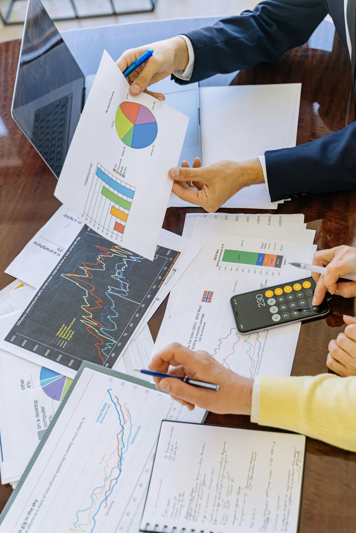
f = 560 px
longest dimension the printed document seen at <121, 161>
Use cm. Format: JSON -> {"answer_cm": 27.8}
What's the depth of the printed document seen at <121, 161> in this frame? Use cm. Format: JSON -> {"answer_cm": 79.9}
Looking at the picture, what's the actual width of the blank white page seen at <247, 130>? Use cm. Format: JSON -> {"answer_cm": 23.7}
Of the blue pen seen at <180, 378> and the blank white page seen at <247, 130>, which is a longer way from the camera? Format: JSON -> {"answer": "blank white page"}
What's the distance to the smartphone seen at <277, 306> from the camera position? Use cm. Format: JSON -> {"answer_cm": 81.1}
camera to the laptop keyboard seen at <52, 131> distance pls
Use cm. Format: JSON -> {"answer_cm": 91.5}
